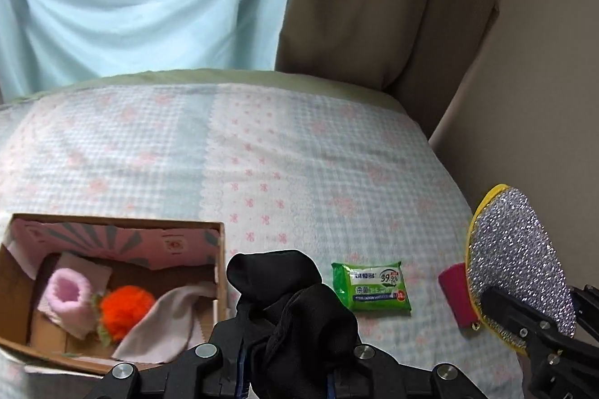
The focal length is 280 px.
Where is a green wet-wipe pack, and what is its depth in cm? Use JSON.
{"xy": [371, 287], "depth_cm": 35.8}
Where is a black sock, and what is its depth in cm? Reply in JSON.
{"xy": [295, 314], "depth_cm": 8.2}
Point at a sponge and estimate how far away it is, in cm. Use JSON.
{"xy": [520, 260], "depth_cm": 11.2}
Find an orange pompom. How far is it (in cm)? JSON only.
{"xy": [126, 309], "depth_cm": 26.0}
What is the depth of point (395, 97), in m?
0.776
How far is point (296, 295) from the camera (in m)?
0.089
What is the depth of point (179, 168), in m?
0.451
